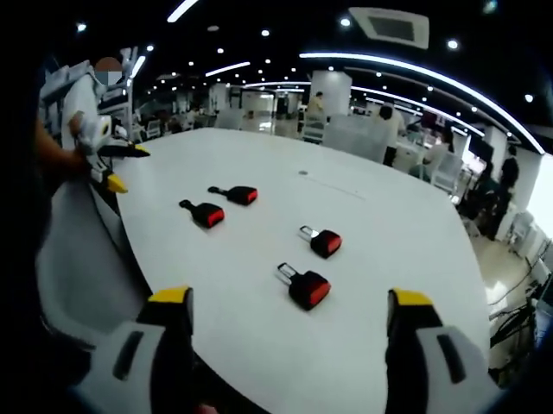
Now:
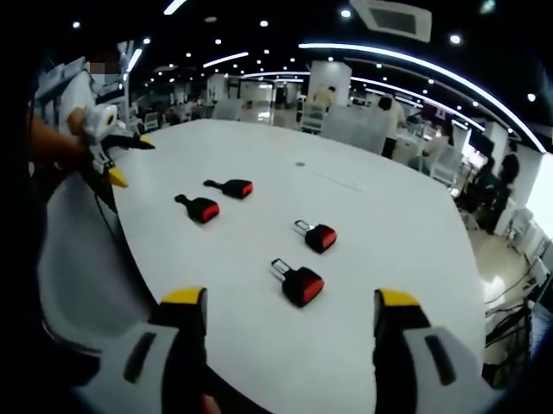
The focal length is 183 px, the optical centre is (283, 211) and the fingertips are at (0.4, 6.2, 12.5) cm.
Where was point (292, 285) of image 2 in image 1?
[299, 289]
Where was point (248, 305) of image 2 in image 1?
[254, 309]
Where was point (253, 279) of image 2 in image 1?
[259, 282]
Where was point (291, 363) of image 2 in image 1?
[299, 366]
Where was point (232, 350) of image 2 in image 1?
[235, 353]
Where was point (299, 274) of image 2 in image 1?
[305, 278]
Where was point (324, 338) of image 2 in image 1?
[332, 341]
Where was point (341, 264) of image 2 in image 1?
[347, 268]
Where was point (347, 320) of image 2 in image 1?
[355, 322]
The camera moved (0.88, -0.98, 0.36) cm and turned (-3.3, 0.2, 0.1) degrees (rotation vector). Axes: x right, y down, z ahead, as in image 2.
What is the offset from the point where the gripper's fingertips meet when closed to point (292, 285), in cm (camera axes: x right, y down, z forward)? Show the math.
Same point in image 1: (299, 289)
Lens distortion: small
Without the rotation = (299, 289) rotated by (3.3, -0.2, -0.1) degrees = (298, 277)
Parallax in y = 277 - 285 = -8 px, too small to triangulate
Estimated depth ≈ 24.1 cm
Right of the camera ≈ 1.3 cm
Down from the camera ≈ 10.5 cm
From the fingertips = (right, down, depth) - fingertips = (1.3, 10.5, 24.1) - (0.4, 6.2, 12.5) = (0.9, 4.3, 11.6) cm
Between the fingers? no
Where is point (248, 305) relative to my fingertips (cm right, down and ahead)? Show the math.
Same point in image 1: (254, 309)
Lens distortion: too large to triangulate
Estimated depth ≈ 22.9 cm
Right of the camera ≈ -5.0 cm
Down from the camera ≈ 13.4 cm
From the fingertips = (right, down, depth) - fingertips = (-5.0, 13.4, 22.9) - (0.4, 6.2, 12.5) = (-5.4, 7.2, 10.4) cm
Between the fingers? no
